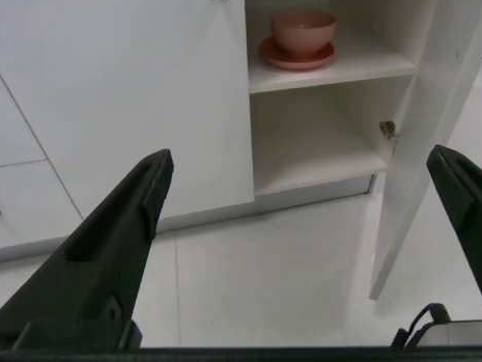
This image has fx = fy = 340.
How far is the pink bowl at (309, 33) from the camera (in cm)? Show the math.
Actual span ≈ 12.3 cm
Endpoints: (274, 33), (333, 33)
Span in the image = 333 - 274 = 59 px
Depth = focal length * actual span / span in the image = 340 * 12.3 / 59 = 70.9 cm
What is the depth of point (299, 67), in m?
0.694
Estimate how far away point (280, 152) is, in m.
0.925
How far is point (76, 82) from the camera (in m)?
0.549
